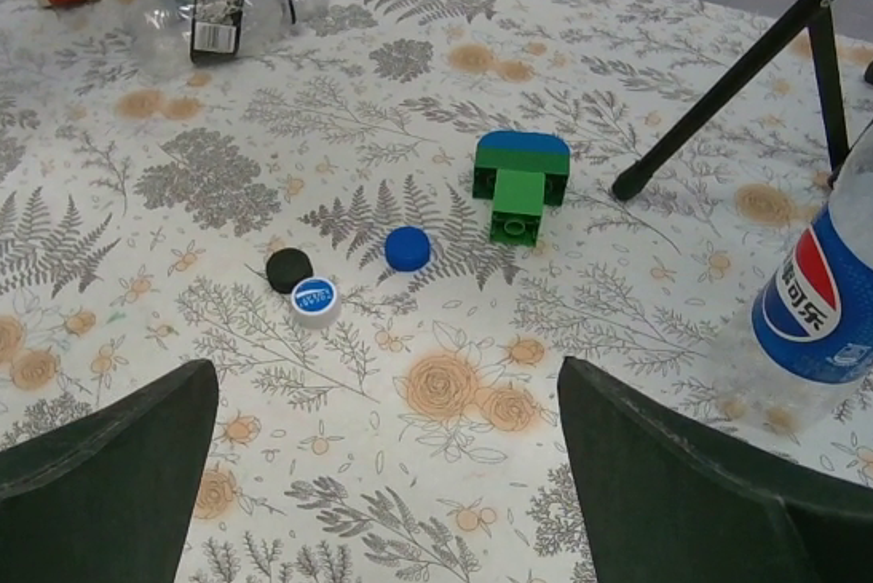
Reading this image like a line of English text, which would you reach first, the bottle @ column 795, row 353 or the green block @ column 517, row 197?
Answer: The green block.
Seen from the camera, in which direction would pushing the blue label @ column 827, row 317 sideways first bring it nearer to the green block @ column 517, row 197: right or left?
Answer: Left.
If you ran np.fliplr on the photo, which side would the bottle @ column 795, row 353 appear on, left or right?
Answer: Left.
